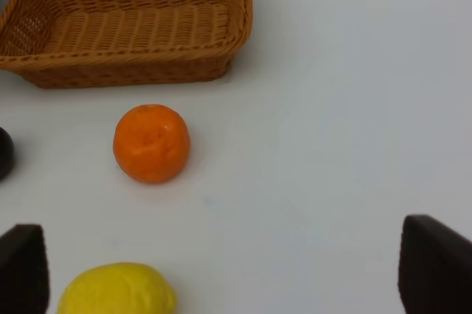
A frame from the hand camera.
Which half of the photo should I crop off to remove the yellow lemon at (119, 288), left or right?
left
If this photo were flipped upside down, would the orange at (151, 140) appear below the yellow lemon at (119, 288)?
yes
